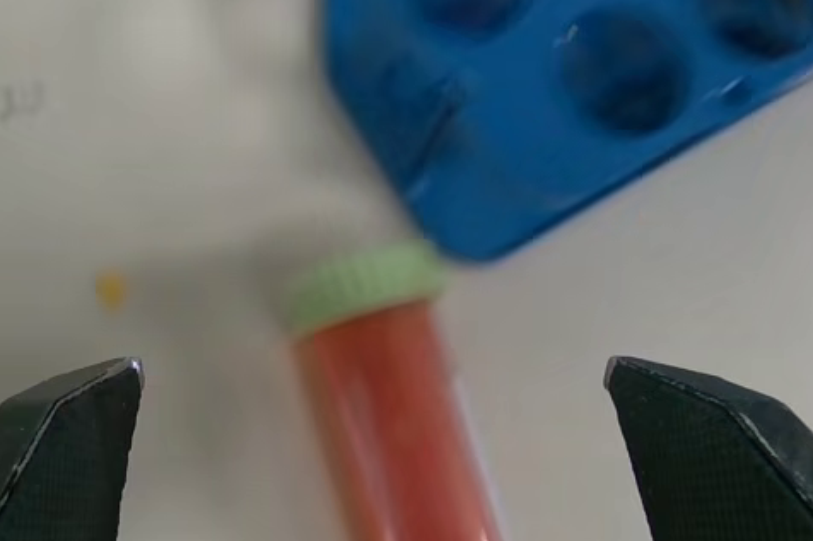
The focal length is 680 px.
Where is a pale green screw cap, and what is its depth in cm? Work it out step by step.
Position in the image: (388, 277)
Edges: (353, 255), (370, 311)
Apparent span = sqrt((370 - 353)^2 + (311 - 255)^2) = 59 px
Physical span ≈ 1.3 cm
Distance from the camera = focal length * physical span / apparent span = 680 * 1.3 / 59 = 15.0 cm
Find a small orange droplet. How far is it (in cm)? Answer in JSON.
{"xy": [111, 285], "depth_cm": 15.3}
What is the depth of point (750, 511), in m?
0.069
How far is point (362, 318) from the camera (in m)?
0.139
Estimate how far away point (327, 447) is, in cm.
15.0
